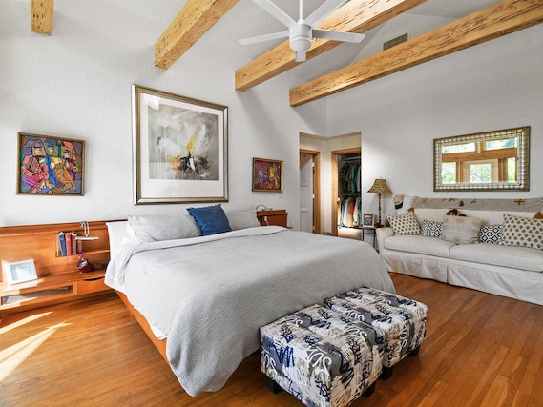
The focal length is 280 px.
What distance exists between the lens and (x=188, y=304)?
147 centimetres

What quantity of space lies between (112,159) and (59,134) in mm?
505

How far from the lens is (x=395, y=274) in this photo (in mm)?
3910

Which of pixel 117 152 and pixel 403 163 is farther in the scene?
pixel 403 163

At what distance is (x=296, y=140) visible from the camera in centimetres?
507

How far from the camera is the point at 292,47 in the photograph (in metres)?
2.10

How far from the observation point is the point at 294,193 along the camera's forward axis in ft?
16.8

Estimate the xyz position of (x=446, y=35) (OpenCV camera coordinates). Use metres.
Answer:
(1.83, -1.76, 2.92)

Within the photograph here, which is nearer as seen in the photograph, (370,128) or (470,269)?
(470,269)

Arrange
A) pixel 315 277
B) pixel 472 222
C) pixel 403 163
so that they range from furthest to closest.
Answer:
pixel 403 163, pixel 472 222, pixel 315 277

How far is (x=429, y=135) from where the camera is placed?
435 centimetres

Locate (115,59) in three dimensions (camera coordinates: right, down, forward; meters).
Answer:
(-1.72, -1.60, 3.16)

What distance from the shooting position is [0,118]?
2591 mm

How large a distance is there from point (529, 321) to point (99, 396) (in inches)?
129

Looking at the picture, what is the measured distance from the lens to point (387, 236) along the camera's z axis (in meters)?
4.10

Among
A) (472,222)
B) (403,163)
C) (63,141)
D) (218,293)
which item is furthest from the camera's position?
(403,163)

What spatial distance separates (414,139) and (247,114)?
2.71m

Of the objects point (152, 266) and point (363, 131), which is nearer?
point (152, 266)

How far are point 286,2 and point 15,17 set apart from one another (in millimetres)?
2761

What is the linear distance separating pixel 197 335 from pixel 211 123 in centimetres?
309

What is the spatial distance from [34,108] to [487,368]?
4236 millimetres

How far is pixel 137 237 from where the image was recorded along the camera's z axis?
2.77 m

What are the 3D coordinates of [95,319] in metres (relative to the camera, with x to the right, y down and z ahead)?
(-1.57, 1.04, 2.55)
